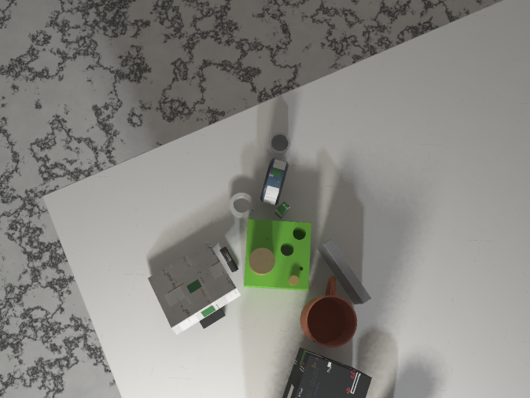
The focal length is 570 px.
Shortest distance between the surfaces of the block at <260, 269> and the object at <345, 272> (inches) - 0.8 inches
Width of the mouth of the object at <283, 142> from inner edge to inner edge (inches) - 1.3 inches
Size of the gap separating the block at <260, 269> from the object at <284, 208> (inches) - 0.5 inches
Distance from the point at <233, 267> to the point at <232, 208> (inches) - 4.4 inches
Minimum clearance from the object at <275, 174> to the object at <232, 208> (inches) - 0.6 inches
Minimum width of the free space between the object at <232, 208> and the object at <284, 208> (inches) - 1.7 inches
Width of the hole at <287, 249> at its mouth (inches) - 1.0 inches
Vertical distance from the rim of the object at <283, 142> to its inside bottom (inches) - 1.3 inches
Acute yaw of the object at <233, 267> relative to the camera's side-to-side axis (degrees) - 60°
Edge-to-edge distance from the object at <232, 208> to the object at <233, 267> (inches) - 2.4 inches
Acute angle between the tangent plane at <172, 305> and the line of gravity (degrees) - 57°
